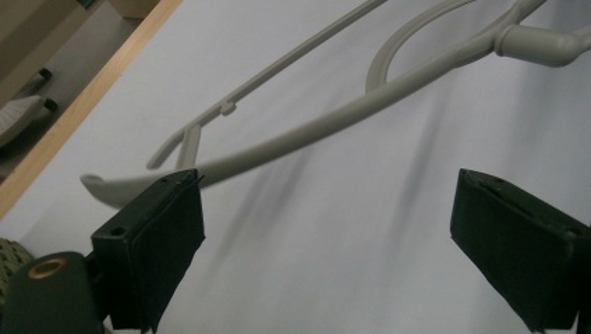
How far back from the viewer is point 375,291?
19.4 cm

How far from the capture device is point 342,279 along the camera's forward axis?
0.669ft

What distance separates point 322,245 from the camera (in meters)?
0.219

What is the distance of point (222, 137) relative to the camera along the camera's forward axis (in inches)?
11.72

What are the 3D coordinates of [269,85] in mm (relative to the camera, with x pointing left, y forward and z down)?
(27, 313, -84)

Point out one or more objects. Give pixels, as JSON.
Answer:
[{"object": "hanger", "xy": [333, 116]}]

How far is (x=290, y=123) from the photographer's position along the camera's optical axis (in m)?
0.280

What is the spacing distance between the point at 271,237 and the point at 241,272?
1.32 inches

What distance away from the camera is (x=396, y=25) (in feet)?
0.984

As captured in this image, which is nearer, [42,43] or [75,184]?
[75,184]

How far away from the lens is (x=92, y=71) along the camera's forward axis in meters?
1.609

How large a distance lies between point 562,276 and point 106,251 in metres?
0.093

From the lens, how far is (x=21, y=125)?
1.431m

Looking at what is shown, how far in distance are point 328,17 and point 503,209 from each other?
0.317m

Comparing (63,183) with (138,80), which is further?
(138,80)

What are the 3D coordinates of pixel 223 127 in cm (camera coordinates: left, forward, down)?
(7.3, 30.4, -3.9)

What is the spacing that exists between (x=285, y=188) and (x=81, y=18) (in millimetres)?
1467

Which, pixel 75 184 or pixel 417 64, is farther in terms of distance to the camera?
pixel 75 184
